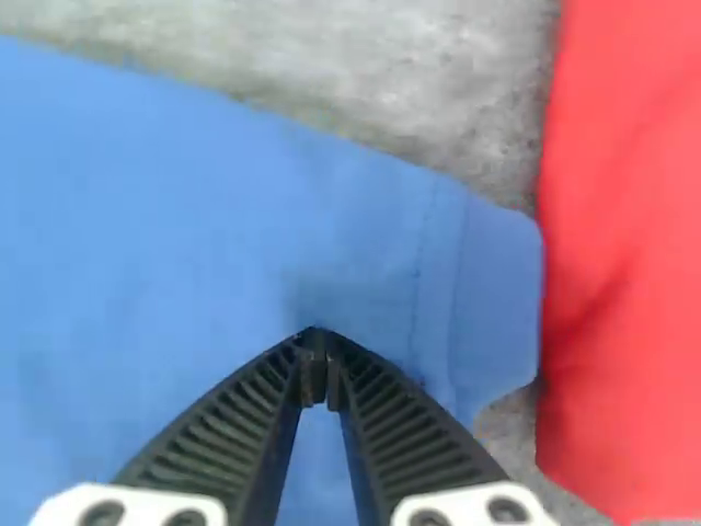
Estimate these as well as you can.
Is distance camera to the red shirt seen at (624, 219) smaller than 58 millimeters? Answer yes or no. no
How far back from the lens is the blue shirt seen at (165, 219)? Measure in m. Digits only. 0.128
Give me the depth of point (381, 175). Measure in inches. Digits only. 5.1
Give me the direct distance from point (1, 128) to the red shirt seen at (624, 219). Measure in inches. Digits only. 6.2
